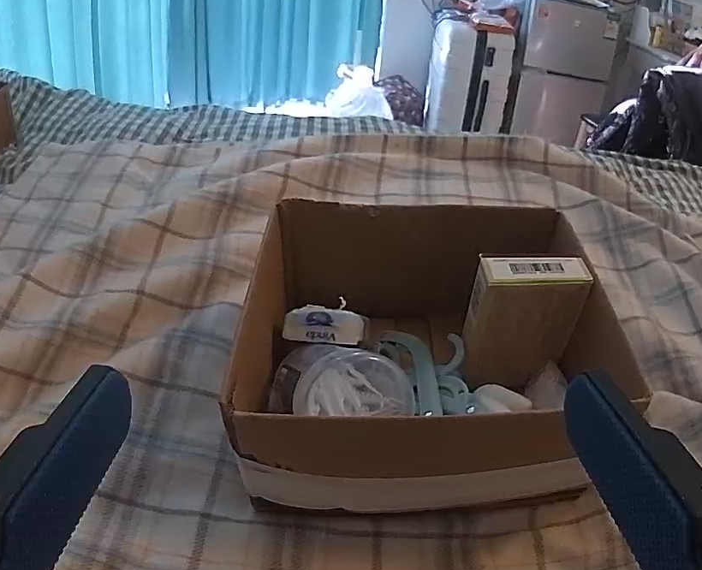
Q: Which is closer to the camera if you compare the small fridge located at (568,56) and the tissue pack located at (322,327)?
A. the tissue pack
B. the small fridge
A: A
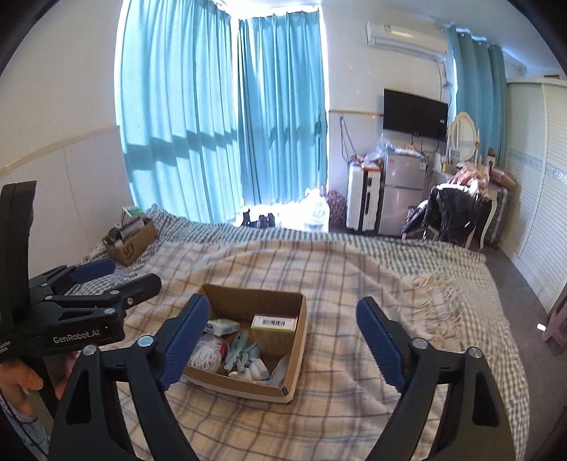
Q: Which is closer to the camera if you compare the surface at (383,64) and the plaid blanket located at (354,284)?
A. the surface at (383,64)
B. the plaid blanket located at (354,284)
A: B
